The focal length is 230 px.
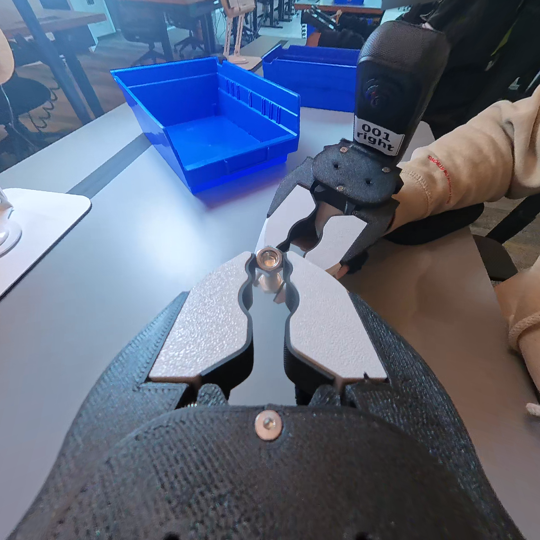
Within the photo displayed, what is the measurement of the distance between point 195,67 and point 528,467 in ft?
2.383

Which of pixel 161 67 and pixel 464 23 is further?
pixel 464 23

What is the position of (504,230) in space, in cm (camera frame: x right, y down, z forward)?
(64.7, -10.8, 62.3)

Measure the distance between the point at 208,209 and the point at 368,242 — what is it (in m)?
0.250

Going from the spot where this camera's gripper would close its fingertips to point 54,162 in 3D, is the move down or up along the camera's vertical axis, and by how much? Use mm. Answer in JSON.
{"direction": "up", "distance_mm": 185}

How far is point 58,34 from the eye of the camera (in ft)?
4.524

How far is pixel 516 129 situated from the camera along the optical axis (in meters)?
0.266

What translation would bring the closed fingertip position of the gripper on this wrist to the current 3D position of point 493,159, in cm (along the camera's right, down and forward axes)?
(27.0, -12.4, 12.9)

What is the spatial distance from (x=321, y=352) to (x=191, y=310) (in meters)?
0.049

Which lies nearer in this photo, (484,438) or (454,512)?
(454,512)

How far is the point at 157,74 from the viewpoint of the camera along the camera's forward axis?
441mm

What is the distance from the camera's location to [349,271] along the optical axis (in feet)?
0.659

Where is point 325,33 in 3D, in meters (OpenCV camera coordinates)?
(0.189, -0.804, 0.772)

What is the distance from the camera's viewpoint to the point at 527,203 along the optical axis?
0.561m

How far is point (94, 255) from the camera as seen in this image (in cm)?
28.5

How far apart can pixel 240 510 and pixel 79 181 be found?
49.9cm

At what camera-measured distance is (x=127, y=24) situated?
263.7cm

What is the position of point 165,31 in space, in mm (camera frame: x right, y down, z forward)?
(-1197, -2720, 2589)

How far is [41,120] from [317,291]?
308.4 cm

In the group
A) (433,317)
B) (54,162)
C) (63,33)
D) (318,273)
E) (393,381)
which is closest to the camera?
(393,381)

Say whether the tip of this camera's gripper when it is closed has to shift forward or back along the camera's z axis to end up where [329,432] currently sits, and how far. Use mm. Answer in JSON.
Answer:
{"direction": "back", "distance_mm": 96}

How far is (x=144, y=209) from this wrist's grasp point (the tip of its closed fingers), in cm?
28.3

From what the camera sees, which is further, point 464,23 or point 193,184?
point 464,23

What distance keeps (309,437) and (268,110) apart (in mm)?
487

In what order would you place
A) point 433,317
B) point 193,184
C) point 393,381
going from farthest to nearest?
1. point 193,184
2. point 433,317
3. point 393,381

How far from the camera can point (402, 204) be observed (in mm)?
256

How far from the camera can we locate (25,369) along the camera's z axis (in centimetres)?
20.5
